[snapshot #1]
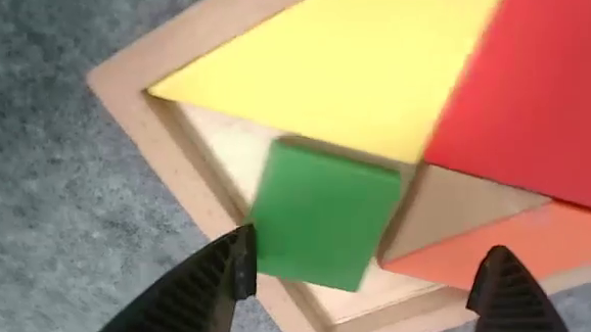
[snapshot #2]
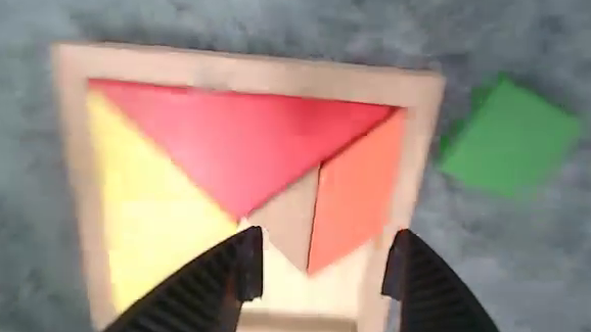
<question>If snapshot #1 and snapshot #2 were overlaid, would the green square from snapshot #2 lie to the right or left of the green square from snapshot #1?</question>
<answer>Right</answer>
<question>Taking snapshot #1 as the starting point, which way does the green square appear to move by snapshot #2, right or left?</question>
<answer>Right</answer>
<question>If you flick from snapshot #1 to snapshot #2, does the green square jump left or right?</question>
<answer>Right</answer>
